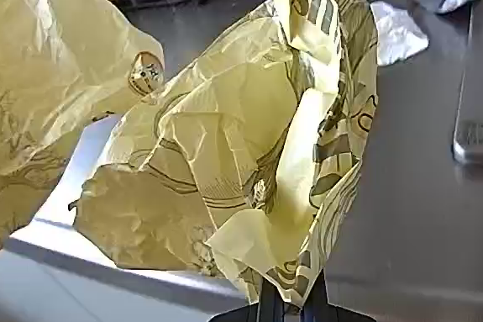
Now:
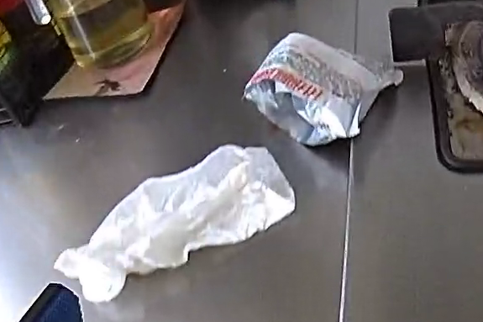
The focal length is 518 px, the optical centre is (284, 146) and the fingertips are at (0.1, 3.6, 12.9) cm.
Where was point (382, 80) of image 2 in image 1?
out of view
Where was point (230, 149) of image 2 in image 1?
[380, 6]
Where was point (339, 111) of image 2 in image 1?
out of view
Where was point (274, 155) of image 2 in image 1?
[413, 17]
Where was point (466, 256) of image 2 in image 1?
out of view
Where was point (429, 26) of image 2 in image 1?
out of view
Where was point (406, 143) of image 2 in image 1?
out of view
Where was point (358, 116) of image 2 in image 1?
out of view
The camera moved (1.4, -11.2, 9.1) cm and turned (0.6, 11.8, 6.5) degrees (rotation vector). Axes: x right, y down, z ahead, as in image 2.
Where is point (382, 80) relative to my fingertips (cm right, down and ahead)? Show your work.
Match in image 1: out of view, so can't triangulate
Estimated depth ≈ 31.5 cm
Right of the camera ≈ 6.1 cm
Down from the camera ≈ -4.1 cm
From the fingertips = (right, down, depth) - fingertips = (6.1, -4.1, 31.5) - (0.1, 3.6, 12.9) = (6.0, -7.7, 18.6) cm
Is that point where the fingertips would close? no
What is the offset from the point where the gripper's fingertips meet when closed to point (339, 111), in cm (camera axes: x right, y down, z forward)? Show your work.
Match in image 1: out of view, so can't triangulate
Estimated depth ≈ 29.2 cm
Right of the camera = (x - centre x) * depth / focal length = (339 - 284) * 29.2 / 518 = 3.1 cm
Down from the camera = (y - centre y) * depth / focal length = (111 - 146) * 29.2 / 518 = -2.0 cm
From the fingertips = (right, down, depth) - fingertips = (3.1, -2.0, 29.2) - (0.1, 3.6, 12.9) = (3.0, -5.6, 16.3) cm
Is that point where the fingertips would close? no
